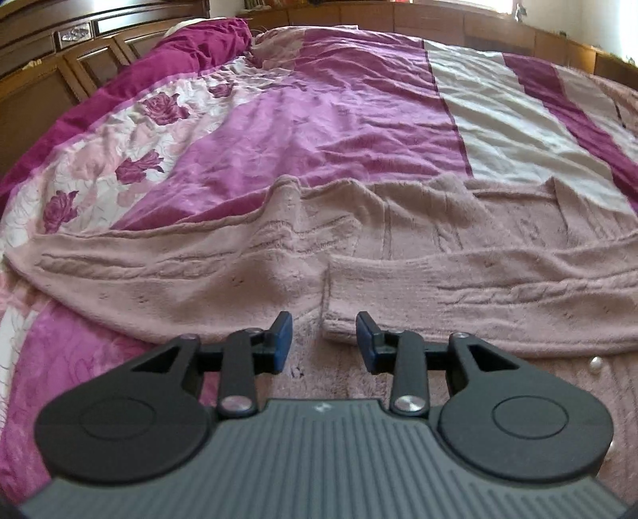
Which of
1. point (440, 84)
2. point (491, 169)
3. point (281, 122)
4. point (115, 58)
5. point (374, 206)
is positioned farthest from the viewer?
point (115, 58)

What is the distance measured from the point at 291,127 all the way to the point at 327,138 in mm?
76

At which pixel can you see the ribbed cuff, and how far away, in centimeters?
[339, 315], 19.3 centimeters

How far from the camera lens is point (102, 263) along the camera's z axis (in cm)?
25.0

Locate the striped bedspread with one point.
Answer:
(327, 127)

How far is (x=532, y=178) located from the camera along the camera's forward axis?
12.52 inches

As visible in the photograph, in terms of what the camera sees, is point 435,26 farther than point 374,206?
Yes

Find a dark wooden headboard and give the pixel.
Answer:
[60,48]

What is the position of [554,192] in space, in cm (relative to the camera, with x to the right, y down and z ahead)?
(28.6, -6.6, 28.0)

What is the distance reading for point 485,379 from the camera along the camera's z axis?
62mm

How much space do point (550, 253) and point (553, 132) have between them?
0.41 metres

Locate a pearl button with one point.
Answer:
[596,363]

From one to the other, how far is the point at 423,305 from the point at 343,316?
0.188ft

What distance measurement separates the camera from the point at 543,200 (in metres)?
0.28

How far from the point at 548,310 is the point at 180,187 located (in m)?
0.42

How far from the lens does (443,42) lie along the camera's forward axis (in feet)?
5.46

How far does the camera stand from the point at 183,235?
0.28m

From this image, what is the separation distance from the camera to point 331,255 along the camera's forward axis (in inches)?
9.32

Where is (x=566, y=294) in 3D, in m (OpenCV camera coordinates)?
(0.193, 0.038, 0.175)

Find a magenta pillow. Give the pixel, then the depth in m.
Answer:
[191, 43], 0.745 m

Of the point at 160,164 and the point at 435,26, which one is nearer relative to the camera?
the point at 160,164

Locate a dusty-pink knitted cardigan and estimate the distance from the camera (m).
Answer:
(398, 255), 0.242 m

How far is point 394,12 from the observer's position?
160.8cm
